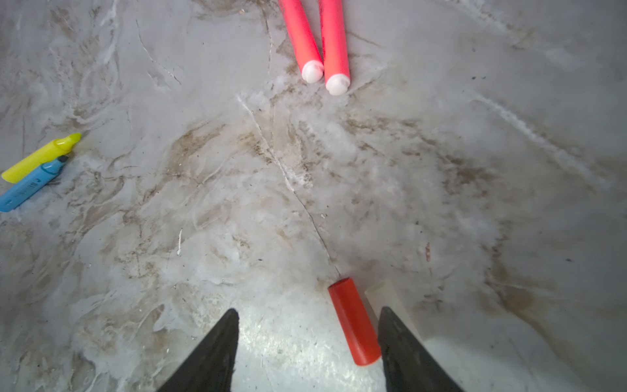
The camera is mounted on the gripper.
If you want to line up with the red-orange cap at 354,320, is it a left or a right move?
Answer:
Right
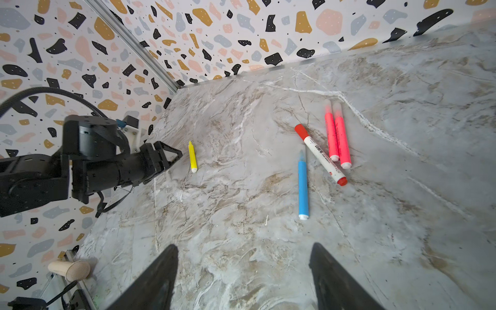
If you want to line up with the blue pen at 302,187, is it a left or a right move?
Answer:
Right
